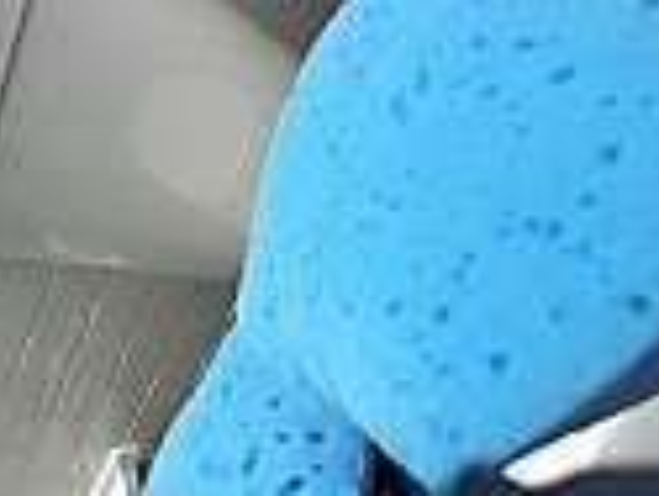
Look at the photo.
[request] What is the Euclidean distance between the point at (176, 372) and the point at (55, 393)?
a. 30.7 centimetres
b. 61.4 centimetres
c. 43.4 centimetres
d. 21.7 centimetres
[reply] d
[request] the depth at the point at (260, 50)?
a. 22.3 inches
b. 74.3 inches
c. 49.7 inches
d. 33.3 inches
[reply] a
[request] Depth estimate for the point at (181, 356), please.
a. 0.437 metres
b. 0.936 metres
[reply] b
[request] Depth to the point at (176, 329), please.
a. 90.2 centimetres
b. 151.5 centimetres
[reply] a
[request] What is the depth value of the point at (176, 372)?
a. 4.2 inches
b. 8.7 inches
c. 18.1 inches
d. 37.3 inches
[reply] d
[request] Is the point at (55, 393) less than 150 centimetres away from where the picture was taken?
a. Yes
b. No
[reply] a
